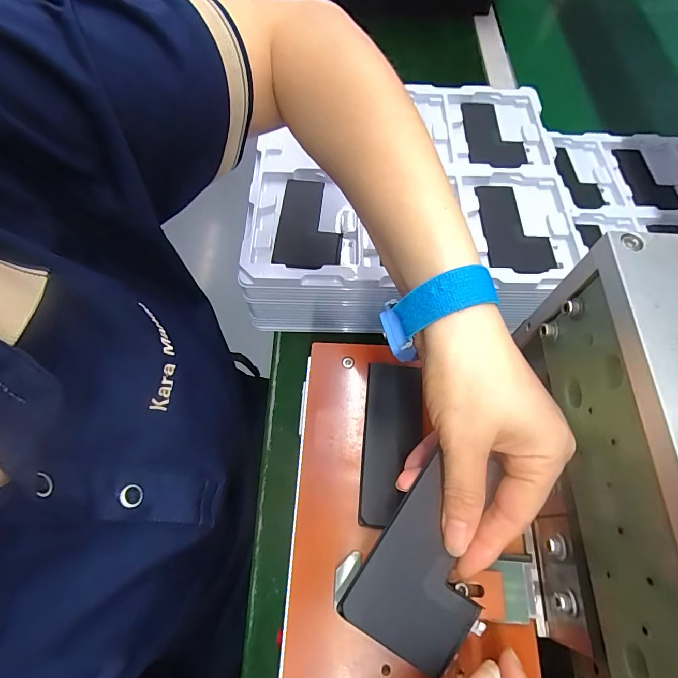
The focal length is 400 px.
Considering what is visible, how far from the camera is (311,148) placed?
0.260 metres

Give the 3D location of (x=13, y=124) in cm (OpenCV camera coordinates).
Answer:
(-14.1, -9.3, 17.4)

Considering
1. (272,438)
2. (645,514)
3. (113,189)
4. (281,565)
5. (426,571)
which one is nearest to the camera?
(645,514)

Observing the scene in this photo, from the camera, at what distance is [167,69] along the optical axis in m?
0.204

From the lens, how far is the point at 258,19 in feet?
0.795

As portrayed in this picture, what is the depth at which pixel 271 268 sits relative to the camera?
357mm

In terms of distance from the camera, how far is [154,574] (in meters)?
0.212

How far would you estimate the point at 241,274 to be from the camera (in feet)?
1.171

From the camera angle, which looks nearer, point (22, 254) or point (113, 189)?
point (22, 254)

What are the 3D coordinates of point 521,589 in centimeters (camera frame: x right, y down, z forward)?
(10.4, 14.3, 22.7)

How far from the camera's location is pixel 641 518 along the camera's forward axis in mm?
160

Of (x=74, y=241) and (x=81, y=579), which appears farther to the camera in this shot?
(x=74, y=241)

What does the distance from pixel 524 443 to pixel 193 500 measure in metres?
0.190

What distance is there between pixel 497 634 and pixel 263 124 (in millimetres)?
342

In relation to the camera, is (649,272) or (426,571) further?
(426,571)

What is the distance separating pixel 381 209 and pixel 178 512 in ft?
0.680

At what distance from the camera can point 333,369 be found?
0.970 ft

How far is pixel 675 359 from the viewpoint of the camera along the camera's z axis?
153 millimetres

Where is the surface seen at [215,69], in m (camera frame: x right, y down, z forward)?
(-0.068, -0.148, 0.220)

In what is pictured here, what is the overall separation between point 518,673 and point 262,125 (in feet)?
1.128

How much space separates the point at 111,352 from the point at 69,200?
8.3cm

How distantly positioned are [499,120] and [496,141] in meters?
0.042

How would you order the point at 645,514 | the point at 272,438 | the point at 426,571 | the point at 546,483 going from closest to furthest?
the point at 645,514, the point at 546,483, the point at 426,571, the point at 272,438
